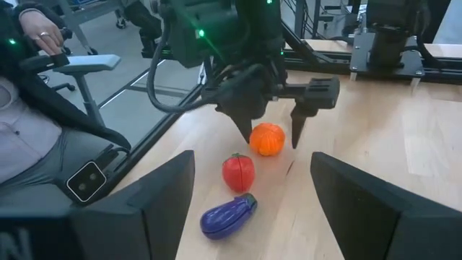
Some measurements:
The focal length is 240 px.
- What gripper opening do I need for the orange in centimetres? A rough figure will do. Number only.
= 5
